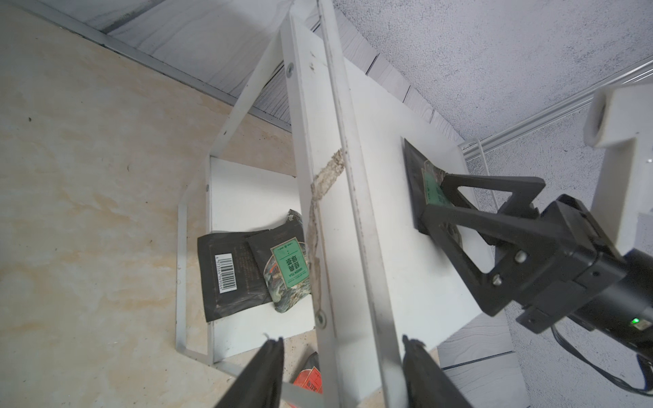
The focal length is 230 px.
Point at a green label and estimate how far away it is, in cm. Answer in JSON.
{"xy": [286, 252], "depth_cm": 27.3}
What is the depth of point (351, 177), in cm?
8.8
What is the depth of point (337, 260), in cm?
10.9
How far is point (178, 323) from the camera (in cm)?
32.2
